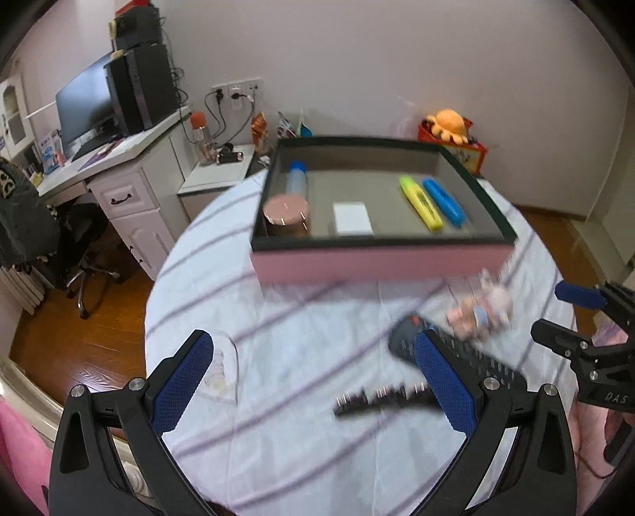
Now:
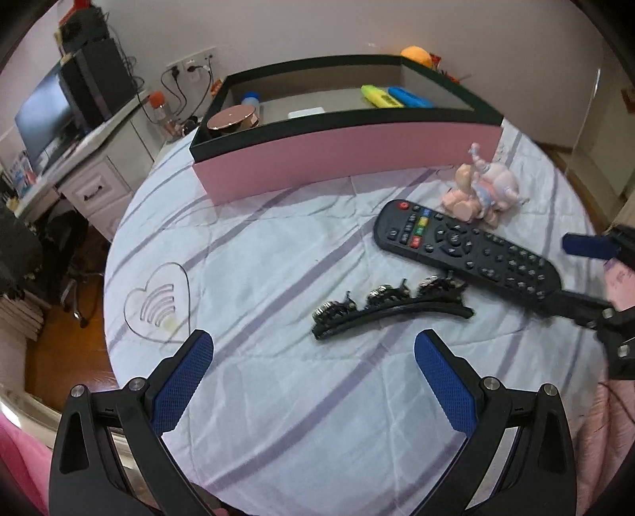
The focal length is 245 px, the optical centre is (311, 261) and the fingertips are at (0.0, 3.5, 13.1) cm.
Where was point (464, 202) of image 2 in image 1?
[463, 325]
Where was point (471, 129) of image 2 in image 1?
[486, 251]
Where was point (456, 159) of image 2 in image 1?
[468, 272]
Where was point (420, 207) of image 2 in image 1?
[428, 323]
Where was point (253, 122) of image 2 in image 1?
[304, 219]
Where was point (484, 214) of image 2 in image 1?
[477, 333]
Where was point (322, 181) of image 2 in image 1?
[355, 284]
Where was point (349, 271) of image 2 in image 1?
[365, 369]
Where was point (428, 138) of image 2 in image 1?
[449, 259]
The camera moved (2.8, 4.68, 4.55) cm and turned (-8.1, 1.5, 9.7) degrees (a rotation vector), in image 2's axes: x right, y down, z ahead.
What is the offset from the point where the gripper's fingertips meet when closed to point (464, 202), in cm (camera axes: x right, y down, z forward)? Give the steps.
Match in image 1: (463, 325)
Lens distortion: too large to triangulate
Estimated depth ≈ 14.1 cm
Right of the camera ≈ 10.5 cm
Down from the camera ≈ -4.1 cm
Offset = (right, down, depth) − fingertips = (10.5, -4.1, 14.1) − (0.0, 3.5, 13.1) = (10.5, -7.6, 1.0) cm
Would closing now pinch that exact spot? no
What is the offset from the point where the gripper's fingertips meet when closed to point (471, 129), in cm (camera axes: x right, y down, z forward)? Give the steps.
Match in image 1: (486, 251)
Lens distortion: too large to triangulate
Estimated depth ≈ 15.8 cm
Right of the camera ≈ 14.1 cm
Down from the camera ≈ -11.6 cm
Offset = (right, down, depth) − fingertips = (14.1, -11.6, 15.8) − (0.0, 3.5, 13.1) = (14.1, -15.1, 2.7) cm
Would closing now pinch that exact spot? no
